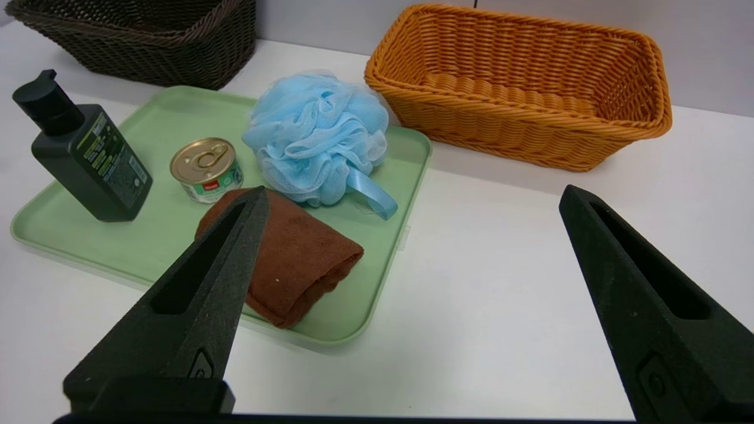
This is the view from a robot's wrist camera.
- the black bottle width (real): 6.7 cm
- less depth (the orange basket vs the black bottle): the black bottle
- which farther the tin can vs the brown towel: the tin can
